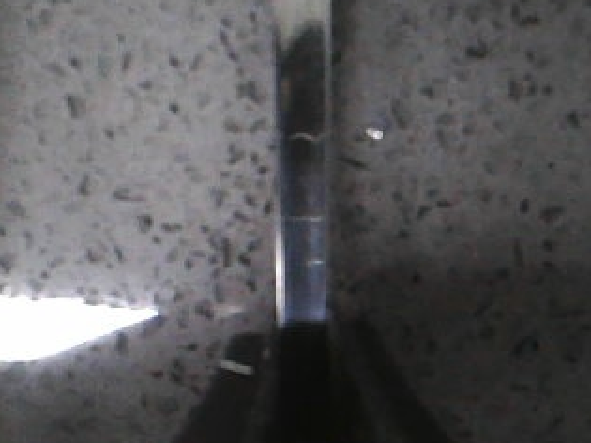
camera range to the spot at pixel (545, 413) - 0.13 m.
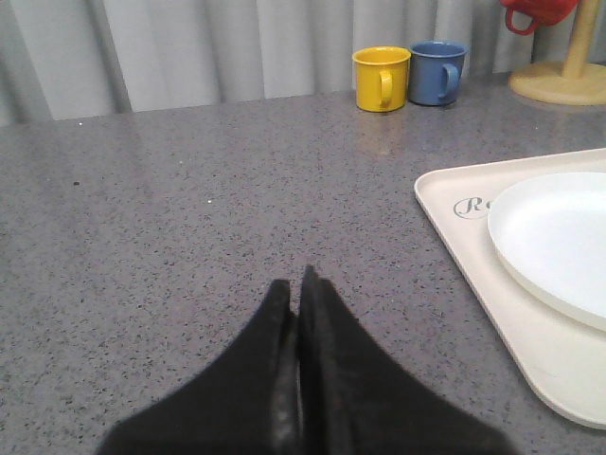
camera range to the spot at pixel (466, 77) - 0.72 m.
